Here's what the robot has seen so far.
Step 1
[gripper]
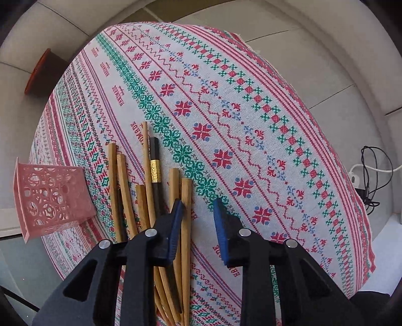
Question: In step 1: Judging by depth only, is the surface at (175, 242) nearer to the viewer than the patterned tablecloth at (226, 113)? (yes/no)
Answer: Yes

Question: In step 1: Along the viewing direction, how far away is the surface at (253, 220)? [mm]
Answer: 116

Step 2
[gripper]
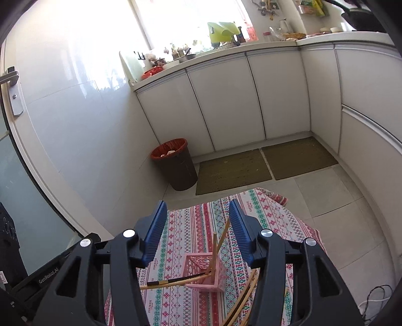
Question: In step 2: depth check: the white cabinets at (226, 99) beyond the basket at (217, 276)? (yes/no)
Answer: Yes

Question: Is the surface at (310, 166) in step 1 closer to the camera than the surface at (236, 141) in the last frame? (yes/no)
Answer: Yes

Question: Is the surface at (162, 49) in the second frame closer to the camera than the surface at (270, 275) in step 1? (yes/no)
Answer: No

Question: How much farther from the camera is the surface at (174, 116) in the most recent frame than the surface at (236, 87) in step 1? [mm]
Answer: 933

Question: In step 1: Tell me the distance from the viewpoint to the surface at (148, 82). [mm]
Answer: 143

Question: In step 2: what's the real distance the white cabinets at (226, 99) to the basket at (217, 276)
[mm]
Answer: 972

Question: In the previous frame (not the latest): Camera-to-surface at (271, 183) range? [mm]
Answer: 113

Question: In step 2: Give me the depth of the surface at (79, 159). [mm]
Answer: 498

